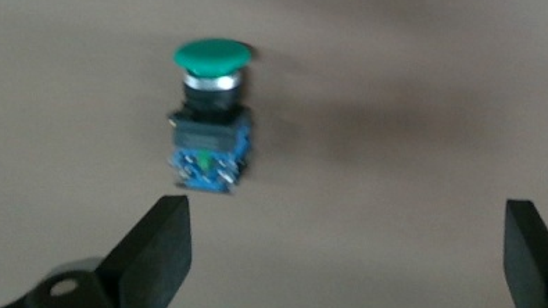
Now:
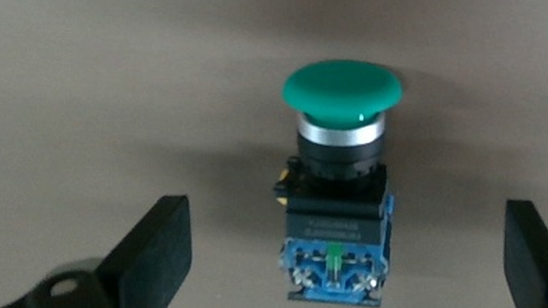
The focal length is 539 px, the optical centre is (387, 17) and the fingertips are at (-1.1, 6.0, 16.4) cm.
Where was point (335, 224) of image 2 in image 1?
[203, 139]
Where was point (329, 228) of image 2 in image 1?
[199, 141]
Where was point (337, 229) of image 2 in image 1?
[205, 142]
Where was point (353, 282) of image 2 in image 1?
[217, 178]
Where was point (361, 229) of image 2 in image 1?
[219, 143]
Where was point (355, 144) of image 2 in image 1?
[217, 90]
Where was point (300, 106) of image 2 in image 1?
[184, 64]
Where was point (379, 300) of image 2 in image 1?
[234, 192]
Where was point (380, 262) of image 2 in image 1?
[231, 165]
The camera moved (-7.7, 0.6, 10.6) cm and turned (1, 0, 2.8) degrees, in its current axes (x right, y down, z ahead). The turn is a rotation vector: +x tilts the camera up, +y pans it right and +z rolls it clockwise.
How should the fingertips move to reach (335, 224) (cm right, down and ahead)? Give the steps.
Same point in image 1: (203, 139)
Lens distortion: small
With the camera's turn undone = (203, 139) rotated by (-1, 0, -2.8) degrees = (209, 158)
Shift in x = 209 - 335 = -126 px
Pixels from centre = 209 - 387 = -178 px
Depth = (focal length * move right - pixels from centre * move ahead) / shift = (539 * (-7.7) - (-178) * 10.6) / (-126) = (-4150.3 - (-1886.8)) / (-126) = -2263.5 / (-126) = 18.0 cm
Right of the camera = (x - centre x) * depth / focal length = (335 - 387) * 18.0 / 539 = -1.7 cm
Down from the camera = (y - centre y) * depth / focal length = (224 - 17) * 18.0 / 539 = 6.9 cm
From the fingertips = (right, down, depth) - fingertips = (-1.7, 6.9, 18.0) - (-1.1, 6.0, 16.4) = (-0.6, 0.9, 1.6) cm
Between the fingers? maybe
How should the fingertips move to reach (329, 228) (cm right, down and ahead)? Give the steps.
Same point in image 1: (199, 141)
Lens distortion: small
With the camera's turn undone = (199, 141) rotated by (-1, 0, -2.8) degrees = (205, 160)
Shift in x = 205 - 329 = -124 px
Pixels from centre = 205 - 387 = -182 px
Depth = (focal length * move right - pixels from centre * move ahead) / shift = (539 * (-7.7) - (-182) * 10.6) / (-124) = (-4150.3 - (-1929.2)) / (-124) = -2221.1 / (-124) = 17.9 cm
Right of the camera = (x - centre x) * depth / focal length = (329 - 387) * 17.9 / 539 = -1.9 cm
Down from the camera = (y - centre y) * depth / focal length = (228 - 17) * 17.9 / 539 = 7.0 cm
From the fingertips = (right, down, depth) - fingertips = (-1.9, 7.0, 17.9) - (-1.1, 6.0, 16.4) = (-0.8, 1.0, 1.5) cm
Between the fingers? maybe
